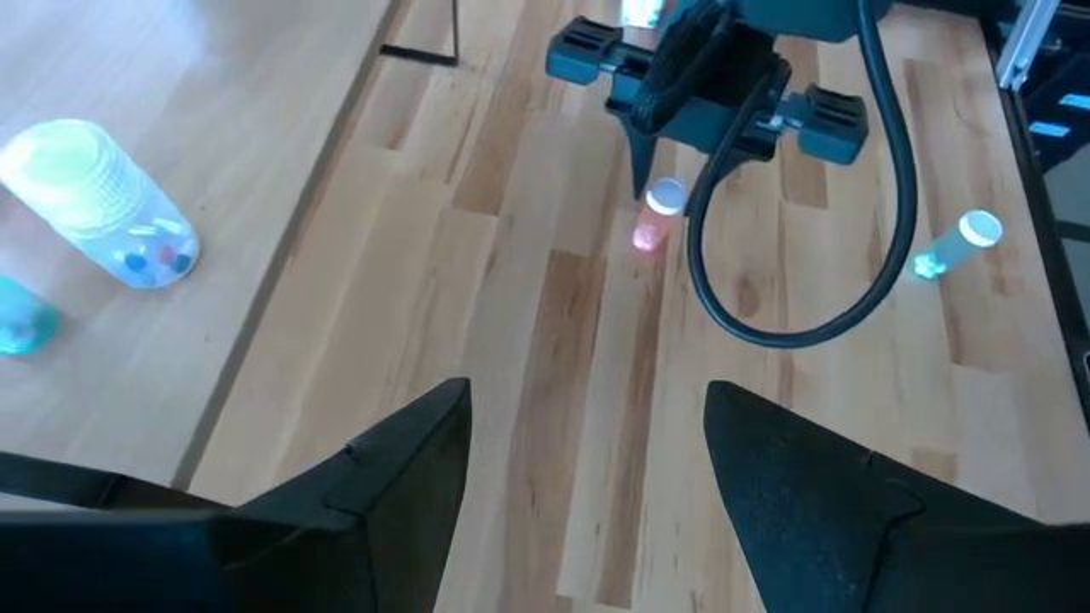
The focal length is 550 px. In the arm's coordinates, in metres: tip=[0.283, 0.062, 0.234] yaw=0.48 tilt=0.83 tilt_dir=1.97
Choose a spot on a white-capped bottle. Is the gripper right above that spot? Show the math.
White-capped bottle: at (70, 172)
Where the gripper would land: (533, 537)
Offset right in the picture ~ -0.159 m
Offset up in the picture ~ 0.085 m
Picture right, in the arm's axes = (cos(yaw), sin(yaw)) = (cos(0.48), sin(0.48)) = (0.887, 0.462)
Picture up, in the arm's axes = (-sin(yaw), cos(yaw)) = (-0.462, 0.887)
Move = offset right * picture right + offset up * picture up = -0.159 * (0.887, 0.462) + 0.085 * (-0.462, 0.887) = (-0.180, 0.002) m
Goal = tip + move = (0.283, 0.062) + (-0.180, 0.002) = (0.103, 0.064) m
Length of the move = sqrt((-0.180)**2 + 0.002**2) = 0.180 m
Lined up (within 0.02 m)? 0.180 >= 0.02, so no
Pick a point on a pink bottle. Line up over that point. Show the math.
Pink bottle: at (665, 206)
Where the gripper would land: (533, 537)
Offset right in the picture ~ 0.082 m
Offset up in the picture ~ 0.201 m
Picture right, in the arm's axes = (cos(yaw), sin(yaw)) = (cos(0.48), sin(0.48)) = (0.887, 0.462)
Picture up, in the arm's axes = (-sin(yaw), cos(yaw)) = (-0.462, 0.887)
Move = offset right * picture right + offset up * picture up = 0.082 * (0.887, 0.462) + 0.201 * (-0.462, 0.887) = (-0.020, 0.216) m
Goal = tip + move = (0.283, 0.062) + (-0.020, 0.216) = (0.263, 0.278) m
Length of the move = sqrt((-0.020)**2 + 0.216**2) = 0.217 m
Already lined up (within 0.02 m)? 0.217 >= 0.02, so no
